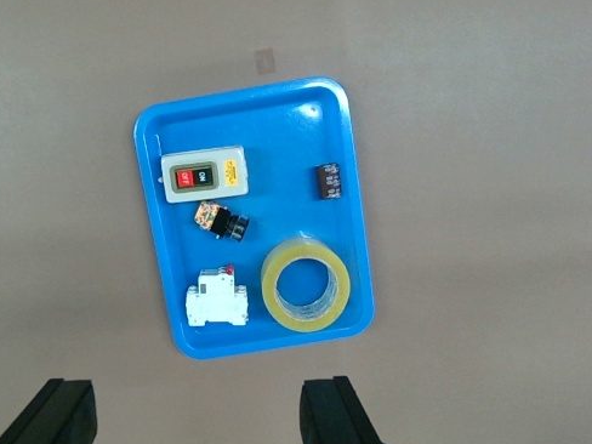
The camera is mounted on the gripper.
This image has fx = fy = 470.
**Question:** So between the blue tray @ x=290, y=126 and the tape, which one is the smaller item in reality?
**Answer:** The tape.

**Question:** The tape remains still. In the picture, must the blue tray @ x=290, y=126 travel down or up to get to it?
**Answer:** Down.

